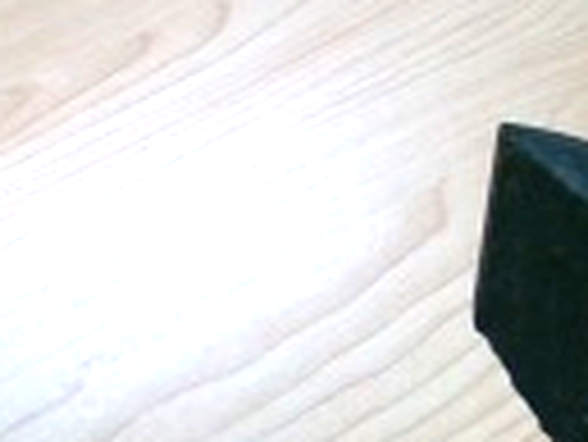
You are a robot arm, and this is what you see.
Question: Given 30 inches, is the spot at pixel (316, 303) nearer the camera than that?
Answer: Yes.

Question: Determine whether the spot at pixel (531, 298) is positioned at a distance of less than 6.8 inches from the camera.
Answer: Yes.

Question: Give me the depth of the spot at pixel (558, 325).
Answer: The camera is 4 inches from the spot at pixel (558, 325).

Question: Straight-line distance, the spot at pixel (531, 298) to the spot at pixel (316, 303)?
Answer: That's roughly 8 inches.

